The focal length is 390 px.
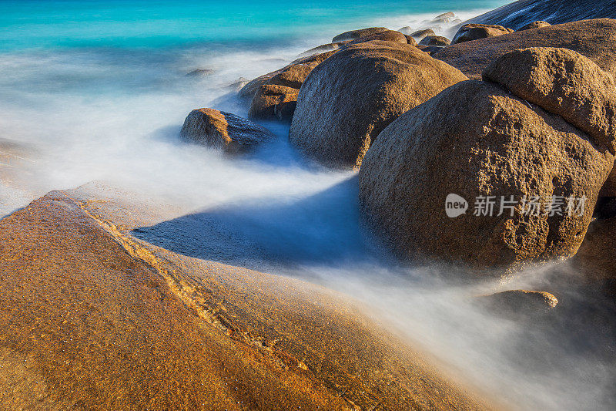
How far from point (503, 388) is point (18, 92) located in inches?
513

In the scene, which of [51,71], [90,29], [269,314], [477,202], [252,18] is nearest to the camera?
[269,314]

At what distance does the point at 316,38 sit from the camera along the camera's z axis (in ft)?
71.8

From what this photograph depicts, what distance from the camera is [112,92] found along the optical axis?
1072 cm

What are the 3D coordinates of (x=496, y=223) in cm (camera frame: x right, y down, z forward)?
(123, 12, 254)

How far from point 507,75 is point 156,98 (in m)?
9.05

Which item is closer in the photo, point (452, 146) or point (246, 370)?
point (246, 370)

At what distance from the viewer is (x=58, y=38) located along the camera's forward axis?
20.1 meters

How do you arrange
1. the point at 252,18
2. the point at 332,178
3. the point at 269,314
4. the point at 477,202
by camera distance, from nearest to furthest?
the point at 269,314 → the point at 477,202 → the point at 332,178 → the point at 252,18

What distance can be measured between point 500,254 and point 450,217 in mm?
416

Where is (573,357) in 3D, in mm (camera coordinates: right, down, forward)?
(1620, 926, 2375)

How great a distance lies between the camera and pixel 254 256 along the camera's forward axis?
2.95 m

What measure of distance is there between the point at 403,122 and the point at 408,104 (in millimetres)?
901

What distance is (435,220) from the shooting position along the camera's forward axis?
8.84ft

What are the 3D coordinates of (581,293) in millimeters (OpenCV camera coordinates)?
(1918, 615, 2725)

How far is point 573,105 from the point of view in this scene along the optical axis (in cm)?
261

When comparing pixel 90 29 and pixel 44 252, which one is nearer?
pixel 44 252

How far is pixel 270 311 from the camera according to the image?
2160 millimetres

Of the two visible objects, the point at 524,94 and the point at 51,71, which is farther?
the point at 51,71

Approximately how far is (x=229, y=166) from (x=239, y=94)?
3865 mm

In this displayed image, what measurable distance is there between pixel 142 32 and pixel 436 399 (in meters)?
26.2

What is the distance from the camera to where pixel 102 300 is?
6.56ft

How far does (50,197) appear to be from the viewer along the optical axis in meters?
3.20
